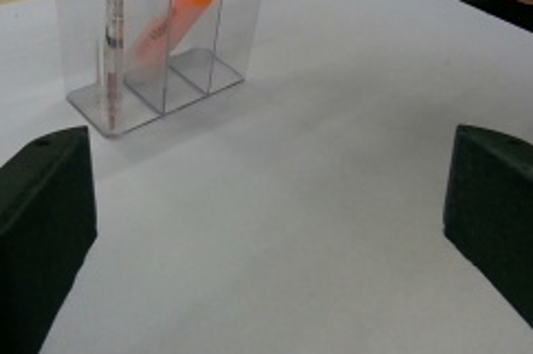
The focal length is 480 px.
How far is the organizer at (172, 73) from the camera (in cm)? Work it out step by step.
Real size: about 13.2 cm
Edges: (63, 47), (256, 16)
Size in pixels = sqrt((256 - 63)^2 + (47 - 16)^2) = 195 px
Distance = focal length * real size / size in pixels = 480 * 13.2 / 195 = 32.5 cm
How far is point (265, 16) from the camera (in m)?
0.48
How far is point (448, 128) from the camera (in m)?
0.37
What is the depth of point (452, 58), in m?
0.46
